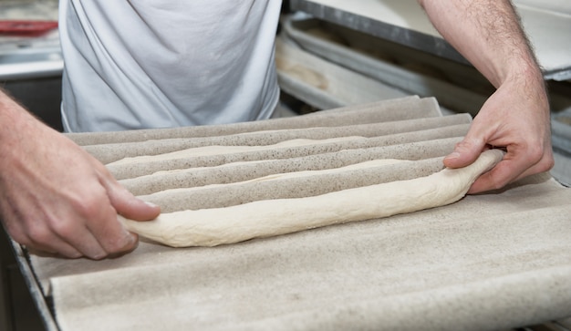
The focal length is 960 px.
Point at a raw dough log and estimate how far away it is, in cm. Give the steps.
Position in the image: (311, 210)
Edge pixels: (130, 229), (503, 155)
Size in pixels = √((503 - 130)² + (229 - 155)²) = 380 px
True size ≈ 43.0 cm
Depth = focal length · true size / size in pixels = 960 · 43.0 / 380 = 108.6 cm
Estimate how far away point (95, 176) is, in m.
0.986
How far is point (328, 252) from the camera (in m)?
0.996
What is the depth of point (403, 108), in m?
1.431
